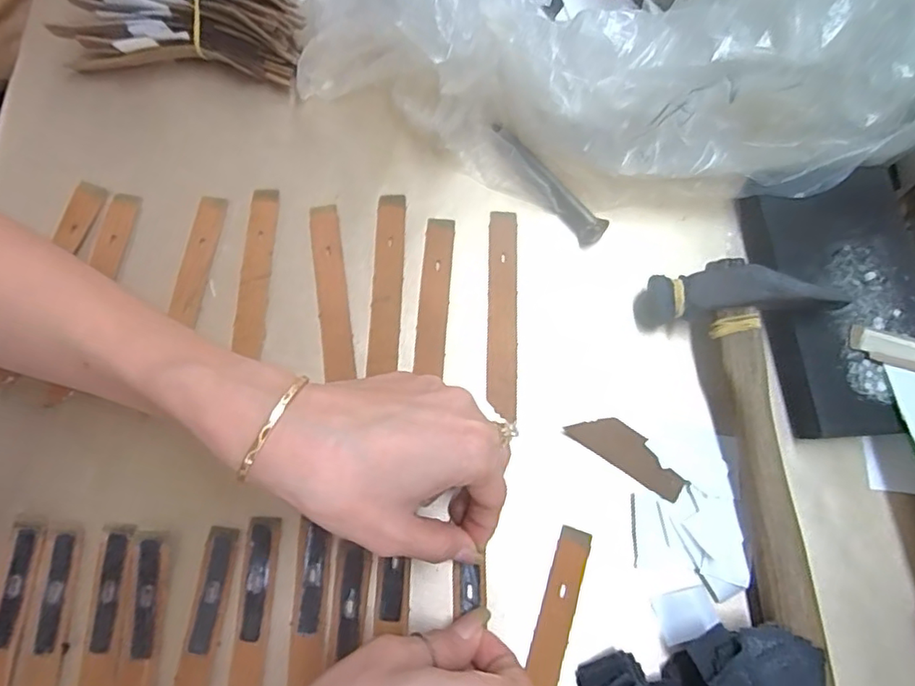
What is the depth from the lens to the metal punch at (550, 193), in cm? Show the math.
Opposite edges: (492, 127), (605, 232)
Real size across the line of sight ~ 9.2 cm
Apparent size = sqrt((605 - 492)**2 + (232 - 127)**2) = 154 px
Focal length ~ 580 px
Distance = focal length * real size / apparent size = 580 * 9.2 / 154 = 34.6 cm
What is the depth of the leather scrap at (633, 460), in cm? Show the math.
Opposite edges: (563, 427), (677, 500)
Real size across the line of sight ~ 7.2 cm
Apparent size = sqrt((677 - 563)**2 + (500 - 427)**2) = 135 px
Distance = focal length * real size / apparent size = 580 * 7.2 / 135 = 30.9 cm
